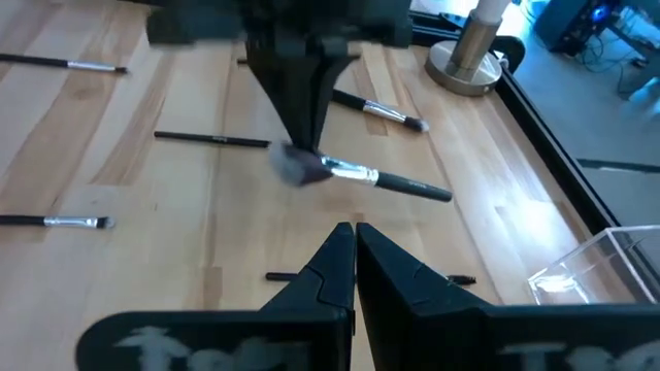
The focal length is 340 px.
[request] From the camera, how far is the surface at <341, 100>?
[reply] About 36.1 centimetres.
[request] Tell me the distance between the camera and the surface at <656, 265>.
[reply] It's about 28.2 centimetres away.
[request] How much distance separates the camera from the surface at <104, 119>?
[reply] I'd estimate 28.3 centimetres.
